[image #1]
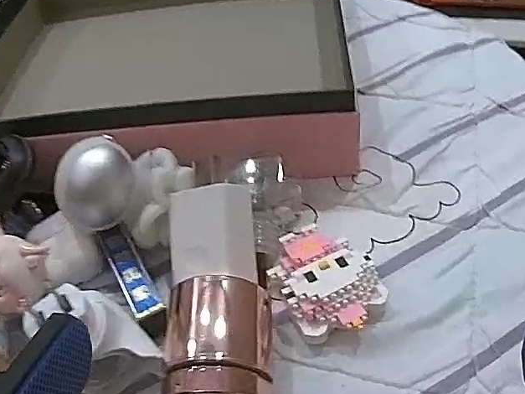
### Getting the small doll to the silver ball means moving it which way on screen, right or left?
Left

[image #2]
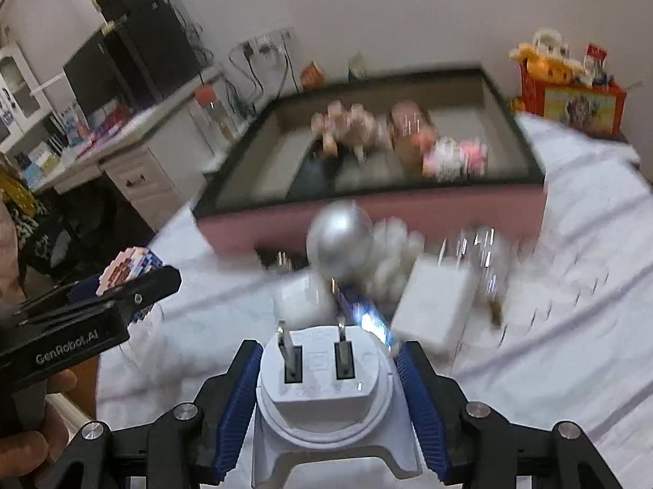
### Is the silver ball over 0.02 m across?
Yes

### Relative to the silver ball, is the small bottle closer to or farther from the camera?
Farther

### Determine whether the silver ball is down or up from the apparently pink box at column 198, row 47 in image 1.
Down

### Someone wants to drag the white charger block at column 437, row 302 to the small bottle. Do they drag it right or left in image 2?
Left

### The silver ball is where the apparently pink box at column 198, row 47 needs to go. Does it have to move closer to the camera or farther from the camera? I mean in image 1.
Closer

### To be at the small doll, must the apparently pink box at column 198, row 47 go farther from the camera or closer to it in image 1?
Closer

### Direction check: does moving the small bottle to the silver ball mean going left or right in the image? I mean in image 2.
Right

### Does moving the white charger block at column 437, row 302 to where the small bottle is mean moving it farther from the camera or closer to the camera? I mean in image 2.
Farther

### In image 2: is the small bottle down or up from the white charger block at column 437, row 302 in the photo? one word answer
Up

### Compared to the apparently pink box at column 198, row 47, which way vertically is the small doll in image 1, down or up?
Down

